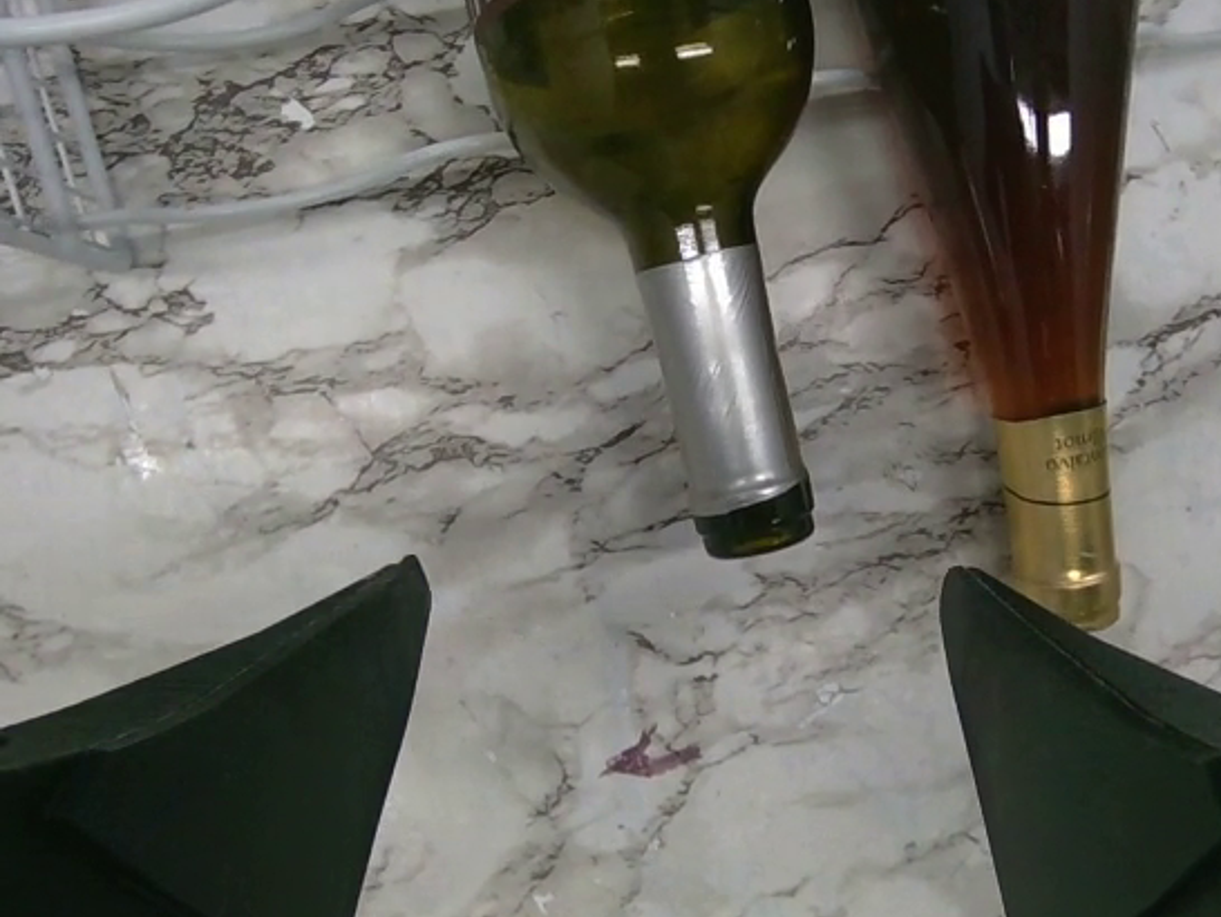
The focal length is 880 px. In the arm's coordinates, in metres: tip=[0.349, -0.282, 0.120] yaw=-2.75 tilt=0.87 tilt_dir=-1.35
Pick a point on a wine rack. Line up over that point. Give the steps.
Wine rack: pixel (61, 209)
Where the gripper would land: (628, 535)
Error right in the image ≈ -0.142 m
Error up in the image ≈ 0.084 m
Image right, in the arm's axes = (cos(yaw), sin(yaw)) = (cos(-2.75), sin(-2.75)) = (-0.924, -0.382)
Image up, in the arm's axes = (-sin(yaw), cos(yaw)) = (0.382, -0.924)
Move = error right * image right + error up * image up = -0.142 * (-0.924, -0.382) + 0.084 * (0.382, -0.924) = (0.163, -0.023) m
Goal = tip + move = (0.349, -0.282) + (0.163, -0.023) = (0.512, -0.305) m
Distance to move = sqrt(0.163^2 + (-0.023)^2) = 0.165 m
Lined up before moving (within 0.02 m)? 0.165 >= 0.02, so no
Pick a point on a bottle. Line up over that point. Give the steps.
Bottle: pixel (649, 83)
Where the gripper would land: (628, 535)
Error right in the image ≈ -0.002 m
Error up in the image ≈ 0.097 m
Image right, in the arm's axes = (cos(yaw), sin(yaw)) = (cos(-2.75), sin(-2.75)) = (-0.924, -0.382)
Image up, in the arm's axes = (-sin(yaw), cos(yaw)) = (0.382, -0.924)
Move = error right * image right + error up * image up = -0.002 * (-0.924, -0.382) + 0.097 * (0.382, -0.924) = (0.039, -0.089) m
Goal = tip + move = (0.349, -0.282) + (0.039, -0.089) = (0.388, -0.371) m
Distance to move = sqrt(0.039^2 + (-0.089)^2) = 0.097 m
Lined up before moving (within 0.02 m)? 0.097 >= 0.02, so no
